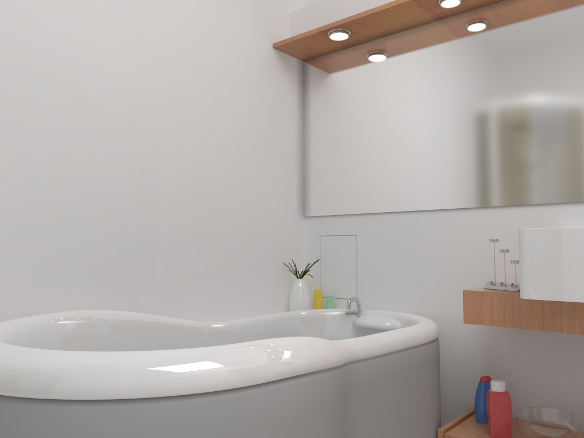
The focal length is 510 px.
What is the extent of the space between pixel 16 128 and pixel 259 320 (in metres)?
1.18

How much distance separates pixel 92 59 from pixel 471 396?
81.5 inches

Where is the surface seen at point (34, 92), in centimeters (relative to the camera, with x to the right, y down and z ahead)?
(-88, -43, 172)

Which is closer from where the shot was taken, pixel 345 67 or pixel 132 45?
pixel 132 45

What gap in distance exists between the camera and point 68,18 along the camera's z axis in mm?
1827

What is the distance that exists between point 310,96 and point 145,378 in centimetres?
216

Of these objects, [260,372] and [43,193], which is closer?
[260,372]

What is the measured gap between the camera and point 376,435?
1637mm

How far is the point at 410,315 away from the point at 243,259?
82 centimetres

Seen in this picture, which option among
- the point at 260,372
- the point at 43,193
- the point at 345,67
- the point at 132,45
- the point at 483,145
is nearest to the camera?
the point at 260,372

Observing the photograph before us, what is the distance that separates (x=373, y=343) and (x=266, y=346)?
0.66 meters

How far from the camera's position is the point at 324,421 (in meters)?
1.22

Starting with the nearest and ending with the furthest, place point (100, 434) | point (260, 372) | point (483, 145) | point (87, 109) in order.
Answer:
point (100, 434)
point (260, 372)
point (87, 109)
point (483, 145)

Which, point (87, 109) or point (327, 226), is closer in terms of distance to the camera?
point (87, 109)

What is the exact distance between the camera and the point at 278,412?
3.51 ft

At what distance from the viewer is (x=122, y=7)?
6.56 feet

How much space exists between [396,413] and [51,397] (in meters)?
1.18

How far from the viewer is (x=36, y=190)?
5.63 ft

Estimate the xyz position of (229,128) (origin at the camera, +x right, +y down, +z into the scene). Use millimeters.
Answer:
(-298, -432, 2417)

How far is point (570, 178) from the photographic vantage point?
1975 mm

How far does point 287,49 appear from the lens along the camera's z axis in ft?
8.88

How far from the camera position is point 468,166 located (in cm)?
224

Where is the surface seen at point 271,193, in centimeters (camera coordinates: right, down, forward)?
(-11, -13, 263)
